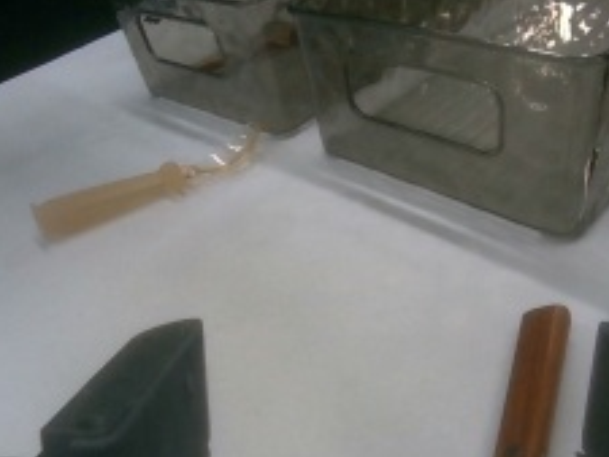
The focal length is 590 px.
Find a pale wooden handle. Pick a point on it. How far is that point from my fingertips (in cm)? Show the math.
Where the fingertips would meet: pixel (389, 351), depth ≈ 11.2 cm
Pale wooden handle: pixel (82, 209), depth ≈ 31.1 cm
Ahead = object depth - fingertip depth = 31.1 - 11.2 = 19.9 cm
Right of the fingertips ≈ -14.7 cm
Down from the fingertips ≈ -6.3 cm
Straight-line distance = sqrt(ahead^2 + right^2 + down^2) = sqrt(19.9^2 + (-14.7)^2 + (-6.3)^2) = 25.5 cm
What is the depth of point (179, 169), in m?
0.32
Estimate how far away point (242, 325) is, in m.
0.24
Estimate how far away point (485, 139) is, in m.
0.23
